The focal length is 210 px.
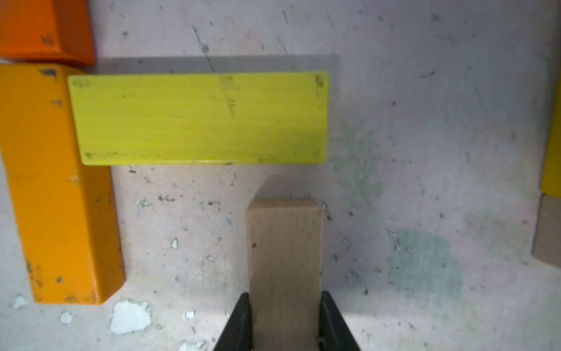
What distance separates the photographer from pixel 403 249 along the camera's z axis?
93 mm

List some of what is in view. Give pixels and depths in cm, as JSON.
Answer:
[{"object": "tan bar", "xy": [284, 247], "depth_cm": 7.5}]

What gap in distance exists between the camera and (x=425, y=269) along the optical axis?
0.094 meters

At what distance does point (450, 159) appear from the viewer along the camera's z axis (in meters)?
0.086

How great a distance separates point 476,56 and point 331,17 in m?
0.058

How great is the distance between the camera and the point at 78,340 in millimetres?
105

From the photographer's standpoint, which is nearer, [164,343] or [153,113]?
[153,113]

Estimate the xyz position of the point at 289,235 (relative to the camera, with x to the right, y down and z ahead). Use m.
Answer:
(0.003, 0.021, 0.075)

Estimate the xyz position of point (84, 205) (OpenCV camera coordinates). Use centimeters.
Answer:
(-7.5, 1.1, 7.9)

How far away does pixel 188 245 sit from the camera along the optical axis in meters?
0.095

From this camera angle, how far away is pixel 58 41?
0.070 meters

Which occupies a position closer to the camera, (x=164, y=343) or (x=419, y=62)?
(x=419, y=62)

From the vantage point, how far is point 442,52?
0.265 feet

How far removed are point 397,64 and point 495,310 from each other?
0.386 ft

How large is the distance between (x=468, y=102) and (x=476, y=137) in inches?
0.55

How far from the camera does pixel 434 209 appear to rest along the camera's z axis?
0.090 metres

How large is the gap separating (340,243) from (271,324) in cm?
4.2
